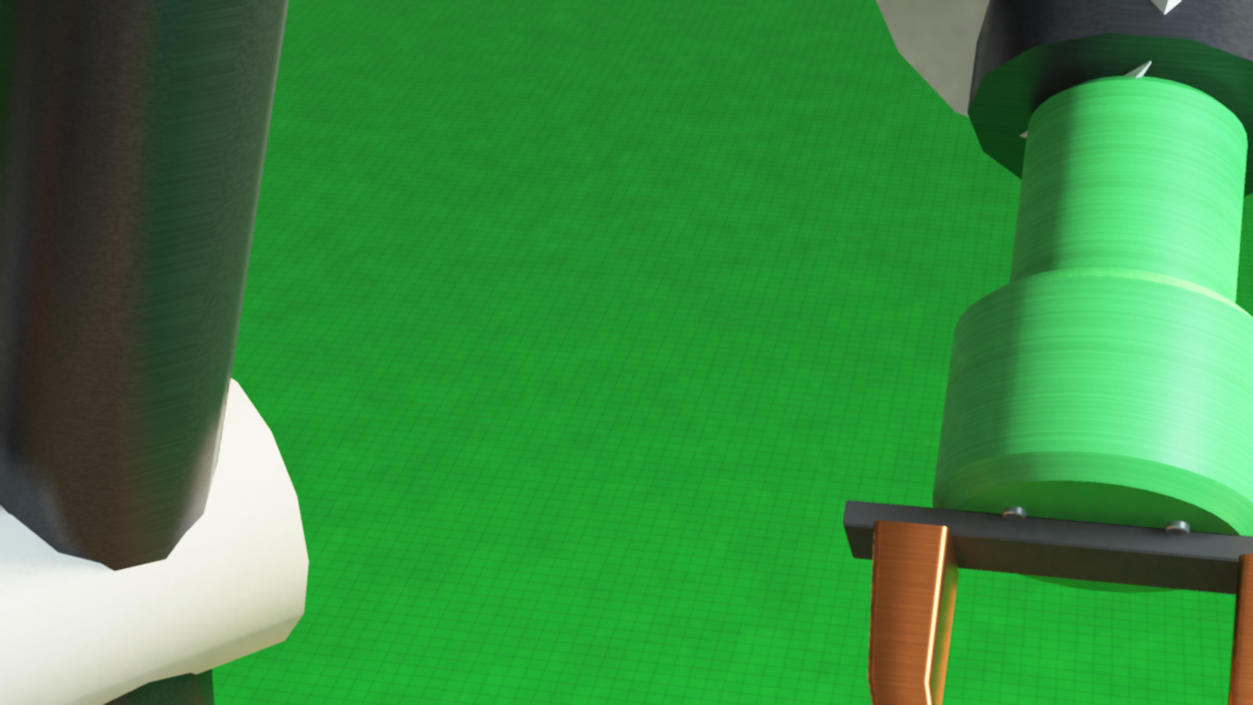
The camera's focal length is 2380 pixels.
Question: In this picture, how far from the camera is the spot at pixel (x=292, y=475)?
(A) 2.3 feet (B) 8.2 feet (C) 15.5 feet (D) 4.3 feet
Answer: (B)

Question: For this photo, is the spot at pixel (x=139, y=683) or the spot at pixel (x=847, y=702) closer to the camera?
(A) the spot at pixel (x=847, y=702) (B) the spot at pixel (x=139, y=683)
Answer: (B)

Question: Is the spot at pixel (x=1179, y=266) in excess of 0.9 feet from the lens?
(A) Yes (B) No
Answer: (A)

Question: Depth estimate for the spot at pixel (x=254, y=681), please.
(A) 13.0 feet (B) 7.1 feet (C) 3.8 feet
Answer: (B)

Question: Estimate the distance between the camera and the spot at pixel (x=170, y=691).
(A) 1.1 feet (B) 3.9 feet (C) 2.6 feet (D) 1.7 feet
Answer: (C)

